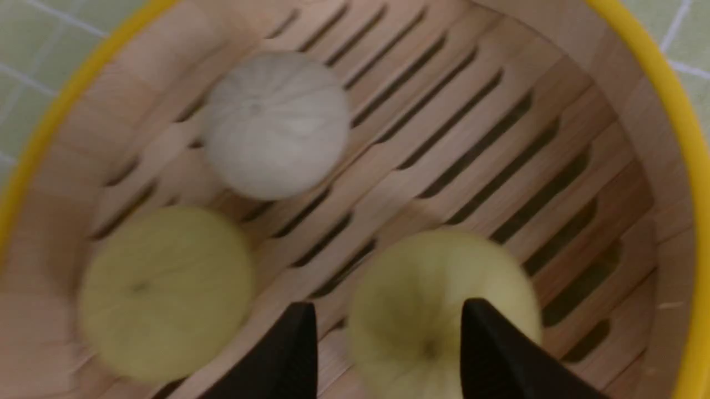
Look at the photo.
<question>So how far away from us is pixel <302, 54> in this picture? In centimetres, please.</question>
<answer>about 21.2 centimetres</answer>
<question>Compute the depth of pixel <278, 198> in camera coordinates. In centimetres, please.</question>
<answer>about 20.4 centimetres</answer>
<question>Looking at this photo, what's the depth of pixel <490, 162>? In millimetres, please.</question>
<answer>about 194 millimetres</answer>
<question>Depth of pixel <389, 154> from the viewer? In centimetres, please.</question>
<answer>about 20.5 centimetres</answer>
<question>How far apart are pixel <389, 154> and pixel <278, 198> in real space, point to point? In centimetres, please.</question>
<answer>about 4.9 centimetres</answer>
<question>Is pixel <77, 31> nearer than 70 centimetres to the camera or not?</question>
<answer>yes</answer>
